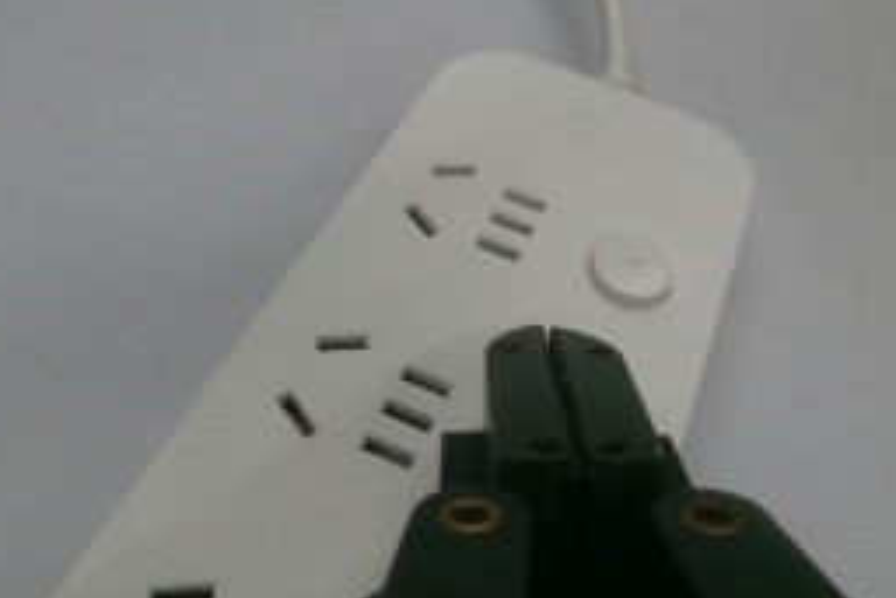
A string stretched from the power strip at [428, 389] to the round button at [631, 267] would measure 4.1 cm.
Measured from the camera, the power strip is 11.4 cm away.
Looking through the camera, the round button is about 12.7 cm away.
